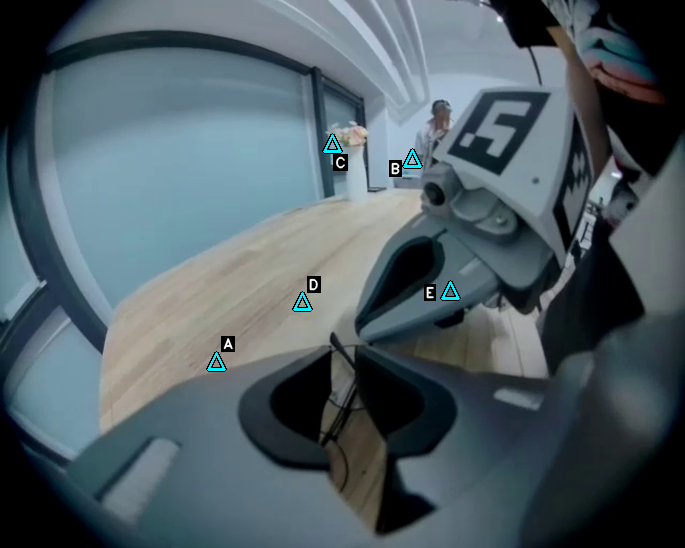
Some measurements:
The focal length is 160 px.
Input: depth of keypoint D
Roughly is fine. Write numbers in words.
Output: Nineteen centimetres
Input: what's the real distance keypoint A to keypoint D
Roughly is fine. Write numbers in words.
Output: Twelve centimetres
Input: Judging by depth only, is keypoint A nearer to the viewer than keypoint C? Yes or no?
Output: Yes
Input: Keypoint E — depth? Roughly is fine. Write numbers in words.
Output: Eight centimetres
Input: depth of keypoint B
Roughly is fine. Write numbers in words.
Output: Two hundred sixty-three centimetres
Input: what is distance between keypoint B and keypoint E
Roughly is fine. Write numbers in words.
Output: Three hundred fifty-six centimetres
